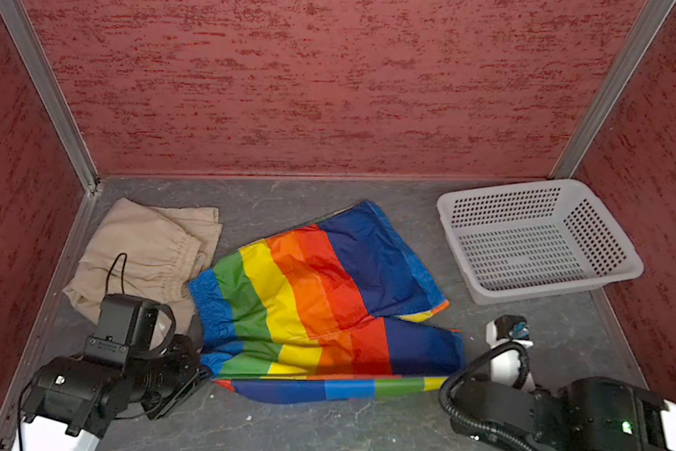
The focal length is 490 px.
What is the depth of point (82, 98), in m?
1.095
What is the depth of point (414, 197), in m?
1.208
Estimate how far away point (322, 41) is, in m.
0.971
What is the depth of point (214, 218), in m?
1.152
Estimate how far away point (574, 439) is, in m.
0.470
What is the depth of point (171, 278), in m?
1.001
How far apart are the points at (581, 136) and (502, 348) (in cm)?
80.7
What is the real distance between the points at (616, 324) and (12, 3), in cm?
136.3
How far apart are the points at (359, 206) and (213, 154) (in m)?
0.388
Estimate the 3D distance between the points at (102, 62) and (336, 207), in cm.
60.5
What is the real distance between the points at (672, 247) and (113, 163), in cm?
123.0
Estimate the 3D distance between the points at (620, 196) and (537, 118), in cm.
24.7
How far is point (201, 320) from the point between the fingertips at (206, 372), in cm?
22.0
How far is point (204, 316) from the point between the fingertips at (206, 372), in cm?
22.6
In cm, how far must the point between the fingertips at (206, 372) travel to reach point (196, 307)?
25.0
